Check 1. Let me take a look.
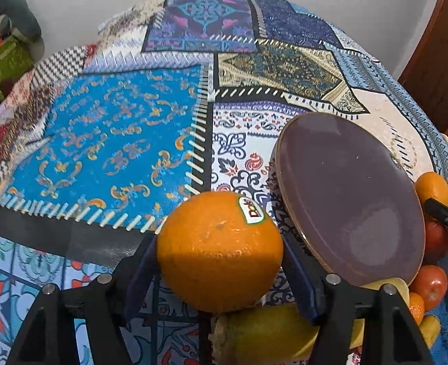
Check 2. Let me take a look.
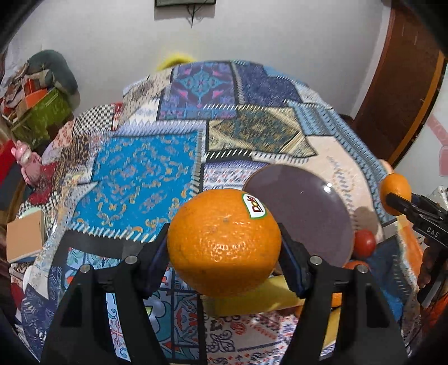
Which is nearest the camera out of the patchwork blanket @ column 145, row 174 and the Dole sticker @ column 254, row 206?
the Dole sticker

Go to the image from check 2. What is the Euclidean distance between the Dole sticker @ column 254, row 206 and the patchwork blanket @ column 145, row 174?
approximately 9 inches

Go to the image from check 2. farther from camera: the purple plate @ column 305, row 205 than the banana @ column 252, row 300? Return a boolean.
true

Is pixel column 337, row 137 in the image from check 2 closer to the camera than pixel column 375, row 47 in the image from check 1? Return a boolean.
true

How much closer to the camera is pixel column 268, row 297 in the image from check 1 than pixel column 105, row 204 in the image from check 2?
4 inches

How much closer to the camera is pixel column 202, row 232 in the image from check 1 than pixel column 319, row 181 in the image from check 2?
7 inches

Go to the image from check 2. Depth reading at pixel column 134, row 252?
approximately 7 inches

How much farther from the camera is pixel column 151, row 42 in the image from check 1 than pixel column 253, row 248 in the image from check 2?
8 inches

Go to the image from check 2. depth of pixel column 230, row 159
approximately 12 inches

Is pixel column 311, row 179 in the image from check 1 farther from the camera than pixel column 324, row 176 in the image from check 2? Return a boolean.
false

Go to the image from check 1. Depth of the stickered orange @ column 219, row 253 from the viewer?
approximately 3 inches

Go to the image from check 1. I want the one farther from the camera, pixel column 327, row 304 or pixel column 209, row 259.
pixel column 209, row 259

